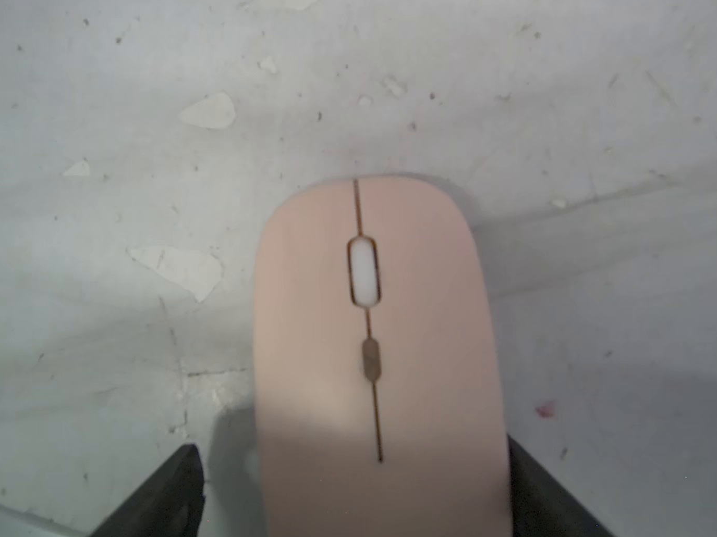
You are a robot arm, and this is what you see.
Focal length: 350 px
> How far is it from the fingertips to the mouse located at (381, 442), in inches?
0.8
